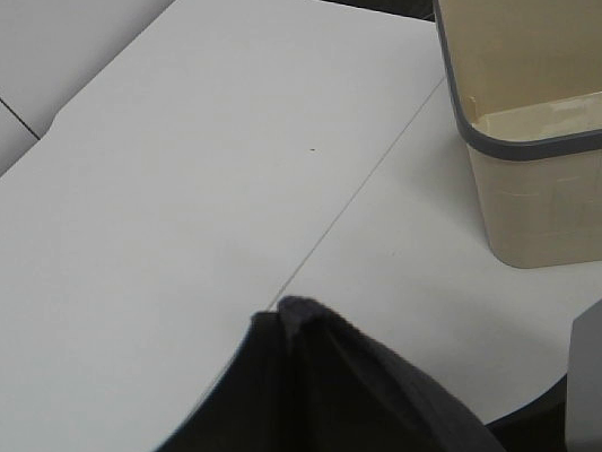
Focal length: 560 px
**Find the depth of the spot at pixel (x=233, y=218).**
71.6 centimetres

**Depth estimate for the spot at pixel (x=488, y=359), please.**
53.2 centimetres

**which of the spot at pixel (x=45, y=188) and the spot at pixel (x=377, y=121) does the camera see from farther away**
The spot at pixel (x=45, y=188)

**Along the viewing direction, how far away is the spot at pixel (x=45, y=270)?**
76.5 centimetres

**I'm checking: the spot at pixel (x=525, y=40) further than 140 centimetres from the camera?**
No

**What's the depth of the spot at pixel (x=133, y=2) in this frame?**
101.8 centimetres

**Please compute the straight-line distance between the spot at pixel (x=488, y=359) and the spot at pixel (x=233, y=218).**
34.6 centimetres

